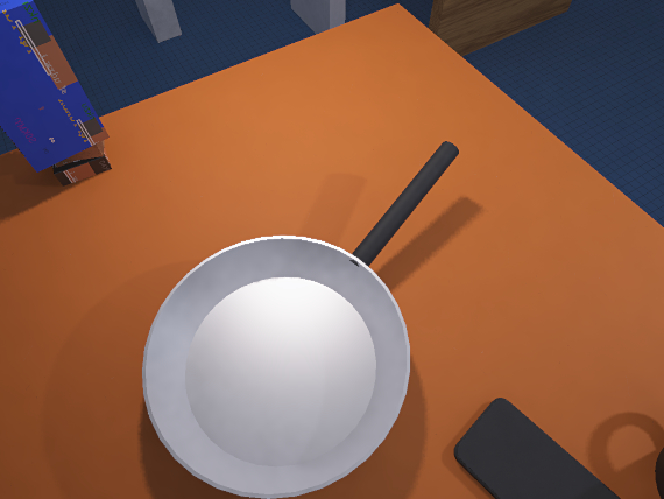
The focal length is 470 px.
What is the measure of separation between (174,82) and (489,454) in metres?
1.780

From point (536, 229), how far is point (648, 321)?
0.141 meters

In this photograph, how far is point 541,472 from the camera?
407mm

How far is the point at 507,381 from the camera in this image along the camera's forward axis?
455mm

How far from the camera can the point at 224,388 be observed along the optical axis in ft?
1.466

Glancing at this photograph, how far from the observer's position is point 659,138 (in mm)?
1638

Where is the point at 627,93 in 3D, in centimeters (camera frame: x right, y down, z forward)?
(108.1, -57.0, 175.3)

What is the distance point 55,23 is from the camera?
78.89 inches

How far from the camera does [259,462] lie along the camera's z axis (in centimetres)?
41.4

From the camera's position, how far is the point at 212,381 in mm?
450

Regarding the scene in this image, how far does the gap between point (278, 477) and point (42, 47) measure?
17.81 inches

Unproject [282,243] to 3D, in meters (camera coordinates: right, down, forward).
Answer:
(-0.052, -0.007, 0.488)

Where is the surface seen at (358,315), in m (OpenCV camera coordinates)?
(0.027, 0.067, 0.485)

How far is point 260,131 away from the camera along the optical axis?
626mm

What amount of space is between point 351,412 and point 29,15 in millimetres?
466

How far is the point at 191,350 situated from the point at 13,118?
30.0 cm

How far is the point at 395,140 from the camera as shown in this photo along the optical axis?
2.022 feet

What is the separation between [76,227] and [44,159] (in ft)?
0.276
